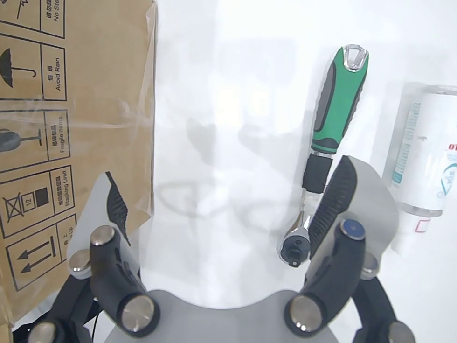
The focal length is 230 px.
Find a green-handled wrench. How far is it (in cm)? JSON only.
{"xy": [346, 75], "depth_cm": 17.1}
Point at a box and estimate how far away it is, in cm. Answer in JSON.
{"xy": [47, 41], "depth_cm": 12.3}
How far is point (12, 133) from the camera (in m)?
0.114
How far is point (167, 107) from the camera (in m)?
0.245
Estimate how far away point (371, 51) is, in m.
0.183
